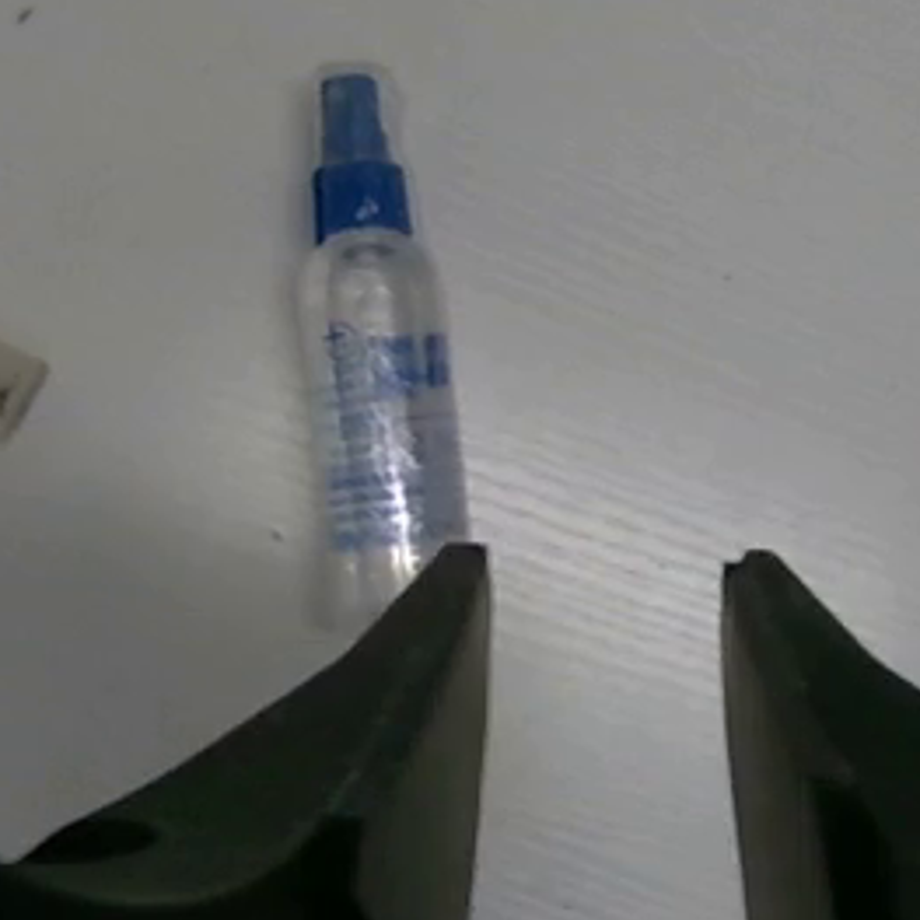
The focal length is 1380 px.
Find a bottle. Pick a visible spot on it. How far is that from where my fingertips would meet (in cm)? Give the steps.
Where the fingertips would meet: at (604, 577), depth ≈ 14.9 cm
Bottle: at (390, 466), depth ≈ 30.3 cm
Ahead = object depth − fingertip depth = 30.3 − 14.9 = 15.4 cm
Right of the fingertips ≈ -5.0 cm
Down from the fingertips ≈ -0.2 cm
Distance = √(ahead² + right² + down²) = √(15.4² + (-5.0)² + (-0.2)²) = 16.2 cm
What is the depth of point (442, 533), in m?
0.31
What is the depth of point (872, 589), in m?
0.35
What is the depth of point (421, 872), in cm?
9.0
